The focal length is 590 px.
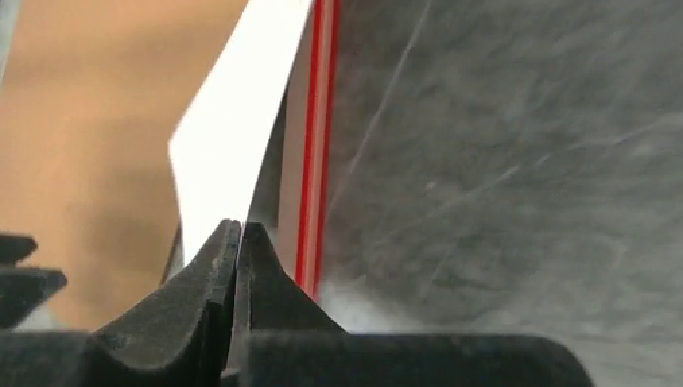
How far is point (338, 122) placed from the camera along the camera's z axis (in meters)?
0.361

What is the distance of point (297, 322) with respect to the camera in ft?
0.273

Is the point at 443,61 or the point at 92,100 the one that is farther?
the point at 92,100

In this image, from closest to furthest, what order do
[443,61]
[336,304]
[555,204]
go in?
[555,204]
[443,61]
[336,304]

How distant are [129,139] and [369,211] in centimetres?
22.3

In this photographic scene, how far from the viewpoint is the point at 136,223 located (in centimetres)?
45.2

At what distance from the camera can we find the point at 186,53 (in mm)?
424

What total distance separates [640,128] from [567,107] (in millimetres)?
32

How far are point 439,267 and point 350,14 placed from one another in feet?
0.520

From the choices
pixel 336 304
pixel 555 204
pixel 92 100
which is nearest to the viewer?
pixel 555 204

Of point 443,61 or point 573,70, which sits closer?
point 573,70

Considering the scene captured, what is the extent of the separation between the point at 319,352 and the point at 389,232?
0.312 m

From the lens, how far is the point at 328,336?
0.034m

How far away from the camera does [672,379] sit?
27.6cm

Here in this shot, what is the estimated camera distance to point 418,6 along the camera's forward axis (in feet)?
1.095

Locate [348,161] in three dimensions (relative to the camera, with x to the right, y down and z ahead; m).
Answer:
(0.003, -0.020, 0.357)

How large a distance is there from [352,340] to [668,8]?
0.962 ft

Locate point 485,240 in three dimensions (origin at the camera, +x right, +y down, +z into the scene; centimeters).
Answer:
(7.3, 2.4, 31.7)

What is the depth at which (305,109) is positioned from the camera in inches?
14.06

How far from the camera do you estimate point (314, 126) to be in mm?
356

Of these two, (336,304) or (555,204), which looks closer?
(555,204)

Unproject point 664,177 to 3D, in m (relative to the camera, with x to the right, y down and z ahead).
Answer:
(0.141, -0.008, 0.276)

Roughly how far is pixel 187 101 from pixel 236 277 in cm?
34.5
